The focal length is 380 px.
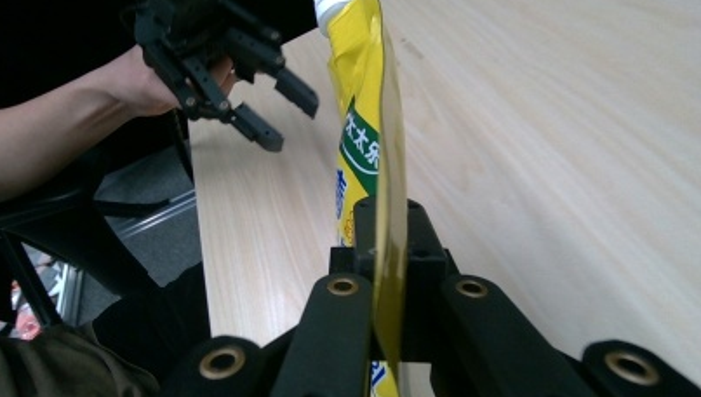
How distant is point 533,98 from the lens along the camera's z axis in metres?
0.344

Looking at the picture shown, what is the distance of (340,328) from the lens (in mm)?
59

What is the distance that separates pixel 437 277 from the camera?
0.251ft

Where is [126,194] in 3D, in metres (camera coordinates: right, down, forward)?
(-0.904, -0.018, 1.507)

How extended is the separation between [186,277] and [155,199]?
111.9 cm

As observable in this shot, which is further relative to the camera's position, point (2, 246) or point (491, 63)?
point (2, 246)

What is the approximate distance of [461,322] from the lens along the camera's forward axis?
62 mm

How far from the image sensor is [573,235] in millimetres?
265

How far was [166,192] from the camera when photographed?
1447 mm

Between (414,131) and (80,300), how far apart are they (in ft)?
4.846

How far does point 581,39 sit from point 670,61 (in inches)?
2.99

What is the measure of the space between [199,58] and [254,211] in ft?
0.484

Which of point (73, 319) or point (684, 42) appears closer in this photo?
point (684, 42)

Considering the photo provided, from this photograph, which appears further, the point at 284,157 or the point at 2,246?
the point at 2,246

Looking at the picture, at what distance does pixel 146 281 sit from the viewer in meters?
0.617

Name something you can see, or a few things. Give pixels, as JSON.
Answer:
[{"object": "thin pouch", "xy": [373, 152]}]

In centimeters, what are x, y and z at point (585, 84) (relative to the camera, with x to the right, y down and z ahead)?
(20.9, -10.2, 33.6)

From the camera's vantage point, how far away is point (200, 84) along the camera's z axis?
26.9 cm
